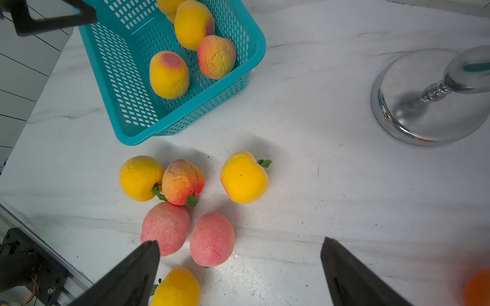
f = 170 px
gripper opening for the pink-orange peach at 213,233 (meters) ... 0.07
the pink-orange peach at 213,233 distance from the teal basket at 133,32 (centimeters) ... 48
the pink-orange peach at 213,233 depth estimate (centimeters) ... 25
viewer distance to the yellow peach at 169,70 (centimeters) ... 31
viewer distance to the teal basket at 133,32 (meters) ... 0.42
